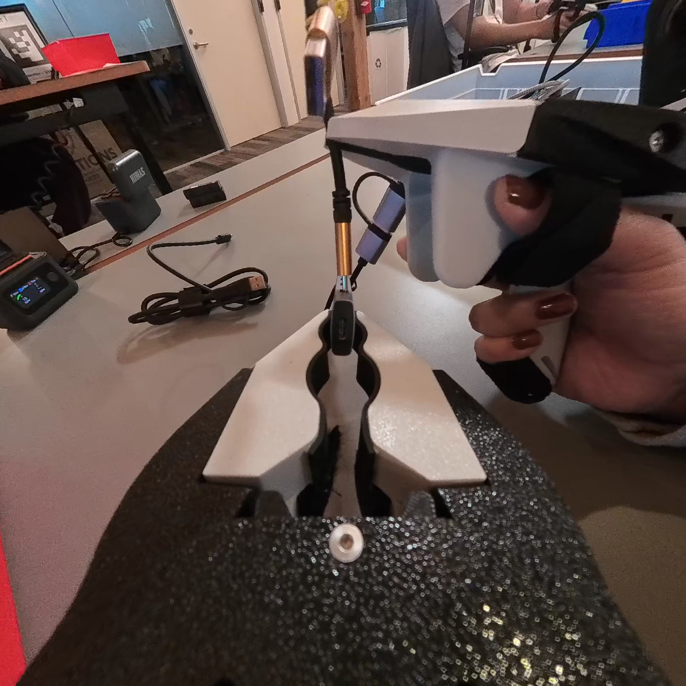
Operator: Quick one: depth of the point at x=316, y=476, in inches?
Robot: roughly 2.9 in
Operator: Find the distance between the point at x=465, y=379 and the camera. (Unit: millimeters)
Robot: roughly 195 mm
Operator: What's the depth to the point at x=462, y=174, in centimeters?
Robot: roughly 9.9 cm
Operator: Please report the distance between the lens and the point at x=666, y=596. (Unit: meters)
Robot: roughly 0.116 m
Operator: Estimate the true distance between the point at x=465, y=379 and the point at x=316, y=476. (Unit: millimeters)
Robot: roughly 150 mm
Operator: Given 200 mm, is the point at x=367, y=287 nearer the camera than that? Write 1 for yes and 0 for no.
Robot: 0
